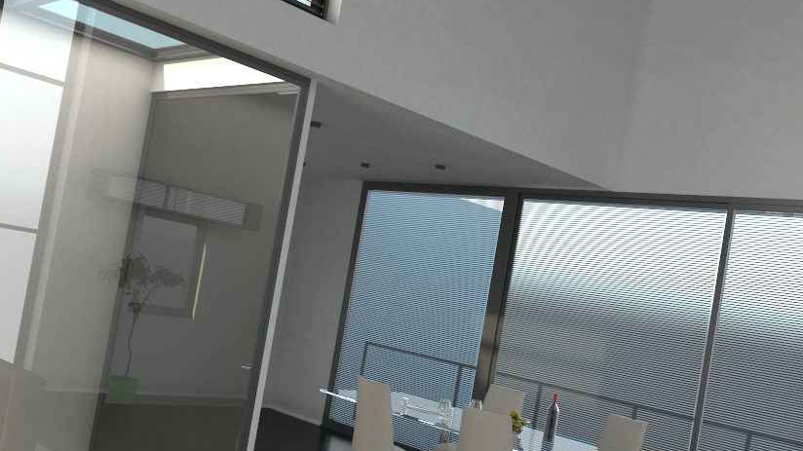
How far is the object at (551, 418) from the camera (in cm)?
580.5
